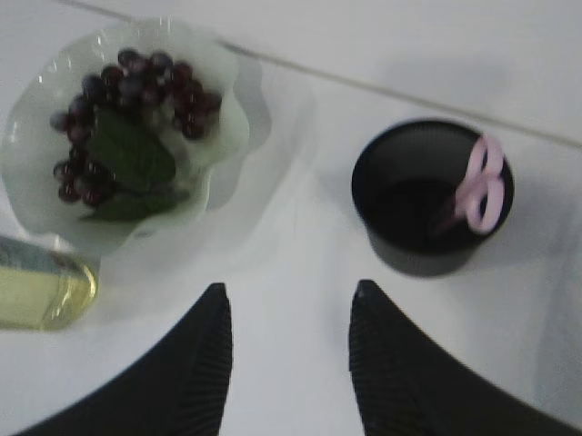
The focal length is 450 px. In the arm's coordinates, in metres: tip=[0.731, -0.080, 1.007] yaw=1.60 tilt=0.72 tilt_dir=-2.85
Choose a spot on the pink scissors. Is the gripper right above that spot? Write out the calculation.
Pink scissors: at (482, 182)
Where the gripper would land: (350, 310)
Error right in the image: about 0.077 m
Error up in the image: about 0.060 m
Image right, in the arm's axes = (cos(yaw), sin(yaw)) = (cos(1.60), sin(1.60)) = (-0.029, 1.000)
Image up, in the arm's axes = (-sin(yaw), cos(yaw)) = (-1.000, -0.029)
Move = error right * image right + error up * image up = 0.077 * (-0.029, 1.000) + 0.060 * (-1.000, -0.029) = (-0.062, 0.075) m
New position = tip + move = (0.731, -0.080) + (-0.062, 0.075) = (0.669, -0.005) m
Length of the move = sqrt((-0.062)^2 + 0.075^2) = 0.097 m
Lined up (within 0.02 m)? 0.097 >= 0.02, so no
